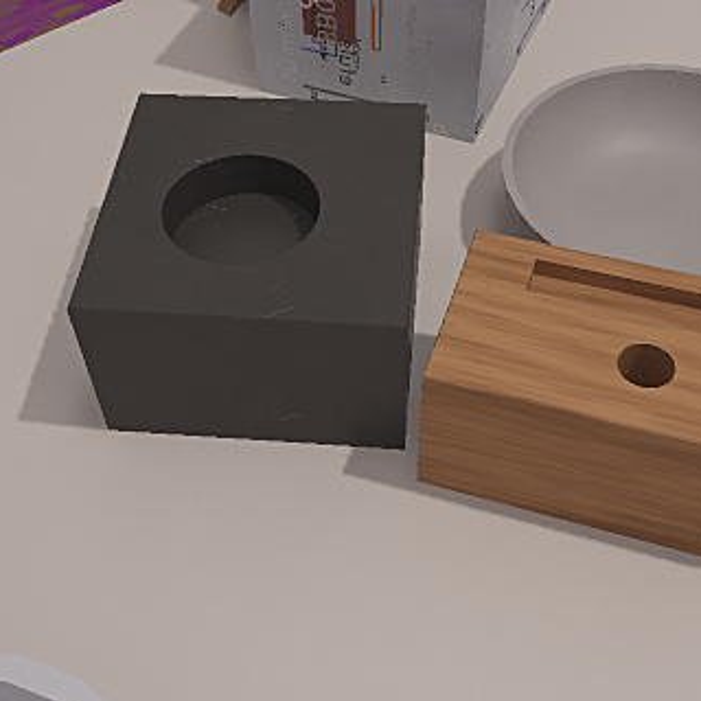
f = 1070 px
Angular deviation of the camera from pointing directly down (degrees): 40
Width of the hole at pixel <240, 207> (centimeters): 4.1
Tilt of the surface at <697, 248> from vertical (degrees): 90
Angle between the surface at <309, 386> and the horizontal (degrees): 90
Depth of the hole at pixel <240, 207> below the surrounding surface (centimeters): 1.4
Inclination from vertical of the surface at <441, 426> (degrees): 0
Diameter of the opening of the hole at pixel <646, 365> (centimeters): 1.3
